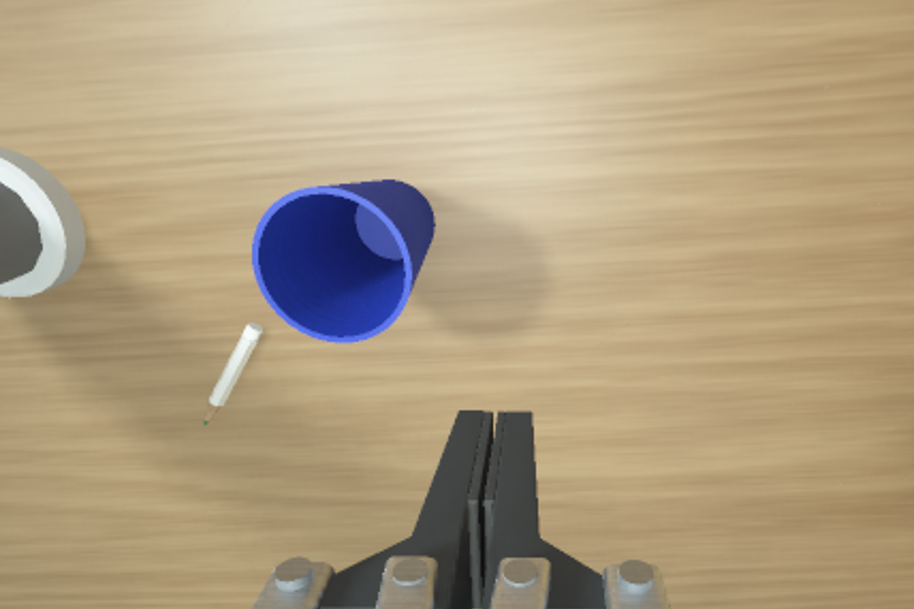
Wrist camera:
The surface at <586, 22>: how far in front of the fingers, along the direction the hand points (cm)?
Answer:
28.0 centimetres
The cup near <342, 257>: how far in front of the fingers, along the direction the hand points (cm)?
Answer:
24.6 centimetres
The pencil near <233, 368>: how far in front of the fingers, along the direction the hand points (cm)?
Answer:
27.3 centimetres
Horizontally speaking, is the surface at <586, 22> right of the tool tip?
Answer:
yes
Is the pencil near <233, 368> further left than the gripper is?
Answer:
yes
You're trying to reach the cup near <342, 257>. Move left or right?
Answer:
left
